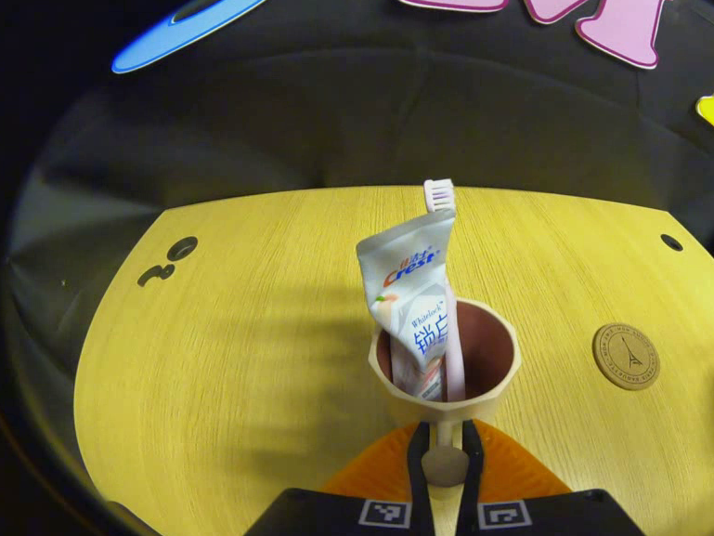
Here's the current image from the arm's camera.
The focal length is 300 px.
1. How far does the camera sit from the light wood-grain desktop @ (x=246, y=398)?
23.3 centimeters
2. What's the z-distance of the spot at pixel (x=630, y=409) from the camera?
16.0 centimeters
3. Camera distance of the spot at pixel (x=543, y=281)?
30.4 centimeters
4. Estimate the real-world distance between the spot at pixel (x=352, y=418) and the light wood-grain desktop @ (x=246, y=398).
9.9 centimeters
